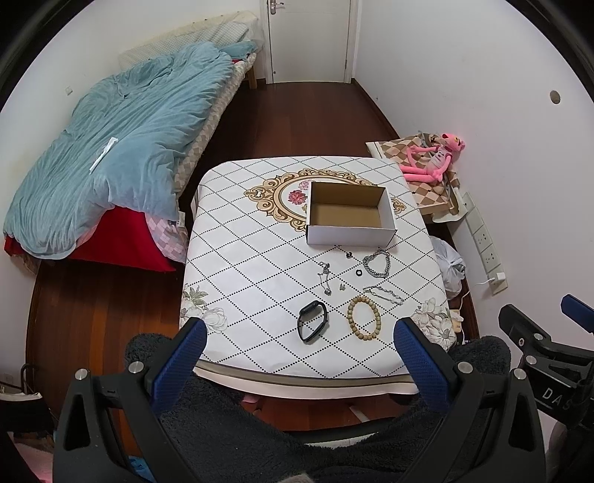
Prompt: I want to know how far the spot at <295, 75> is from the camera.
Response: 191.8 cm.

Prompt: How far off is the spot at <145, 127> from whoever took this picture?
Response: 50.6 cm.

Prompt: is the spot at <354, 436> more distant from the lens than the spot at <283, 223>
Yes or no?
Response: No.

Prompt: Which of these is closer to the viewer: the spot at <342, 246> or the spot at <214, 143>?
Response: The spot at <342, 246>.

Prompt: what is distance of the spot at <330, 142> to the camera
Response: 137.8 cm.

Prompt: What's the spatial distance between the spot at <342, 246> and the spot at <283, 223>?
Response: 14.2 cm.

